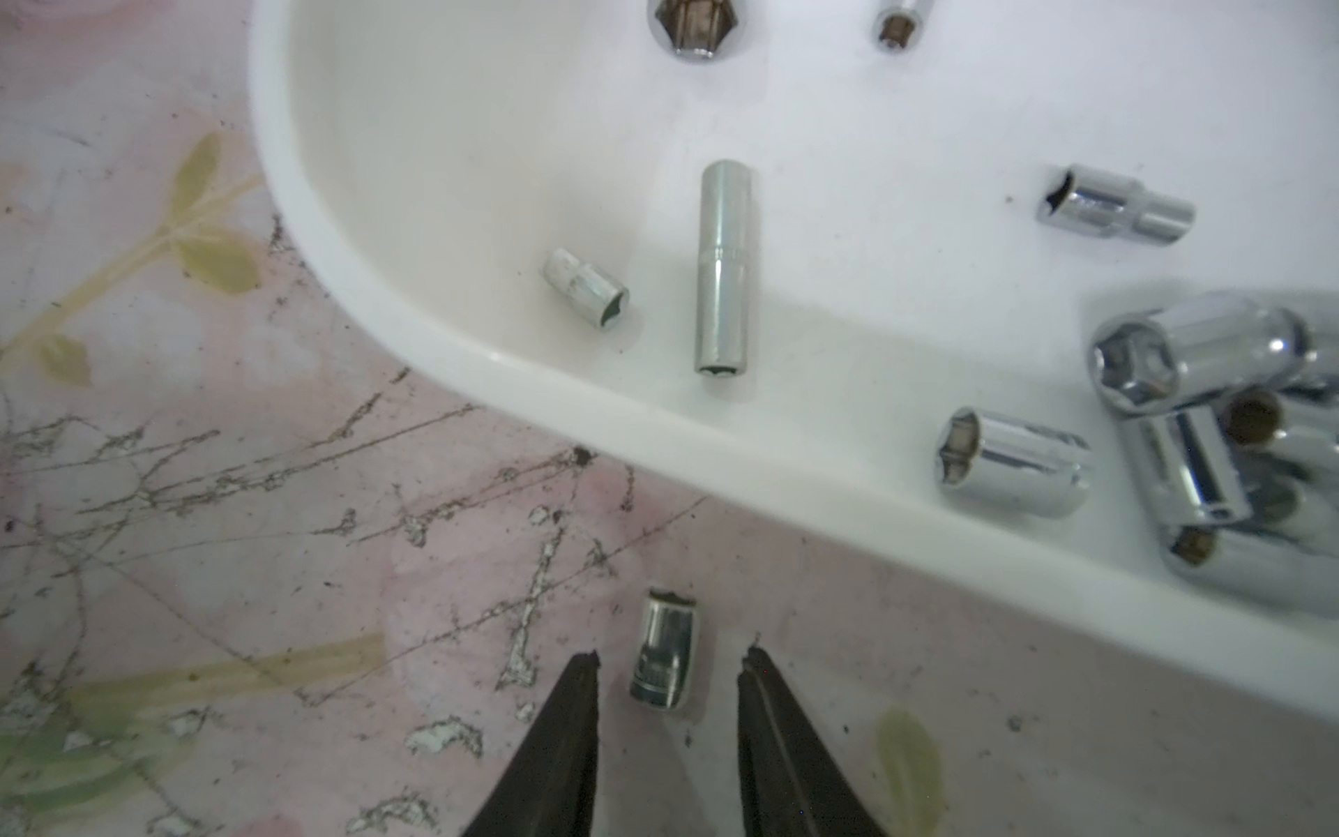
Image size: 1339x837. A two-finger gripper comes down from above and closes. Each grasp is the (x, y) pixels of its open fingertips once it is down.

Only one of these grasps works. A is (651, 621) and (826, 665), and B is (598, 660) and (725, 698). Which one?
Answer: B

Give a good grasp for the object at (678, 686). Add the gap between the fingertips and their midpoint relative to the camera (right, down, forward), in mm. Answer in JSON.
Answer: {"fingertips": [[575, 652], [756, 690]], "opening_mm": 41, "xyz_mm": [1, 54, 105]}

